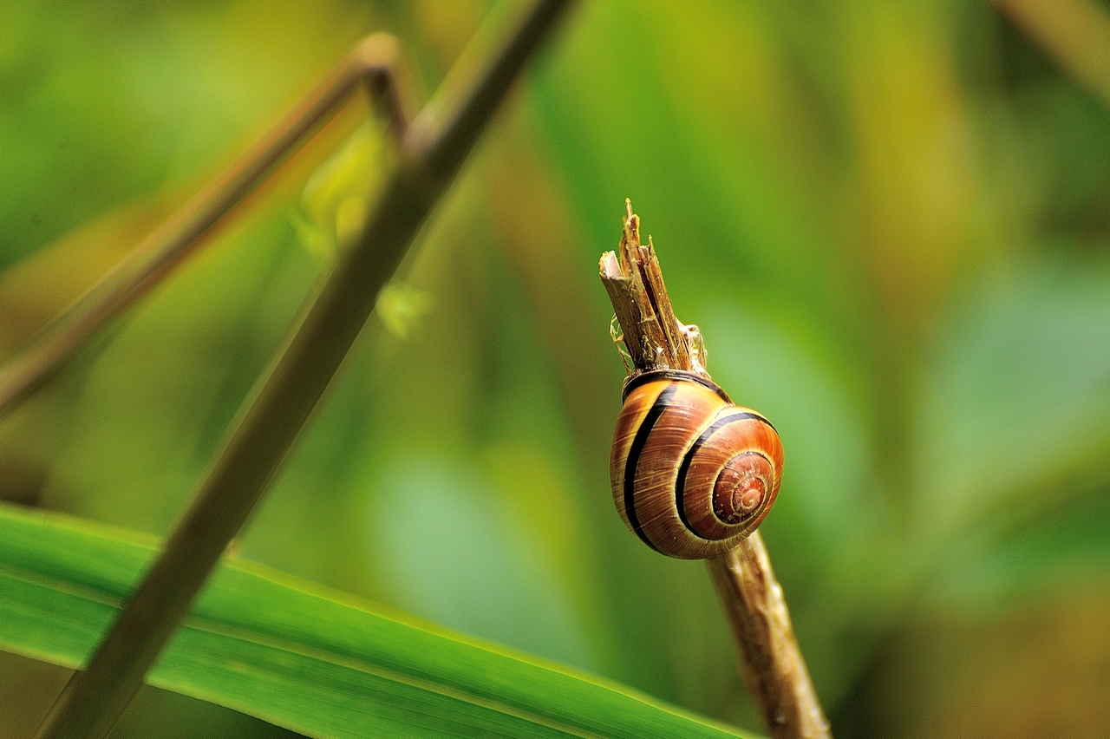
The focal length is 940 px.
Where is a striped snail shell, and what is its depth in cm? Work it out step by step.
Position in the image: (692, 465)
Edges: (649, 372), (728, 549)
Size in pixels = sqrt((728 - 649)^2 + (549 - 372)^2) = 194 px
Physical size: about 2.0 cm
Distance from the camera = focal length * physical size / size in pixels = 940 * 2.0 / 194 = 9.7 cm
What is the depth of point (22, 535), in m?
0.081
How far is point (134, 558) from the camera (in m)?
0.082
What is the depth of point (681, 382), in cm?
9.4
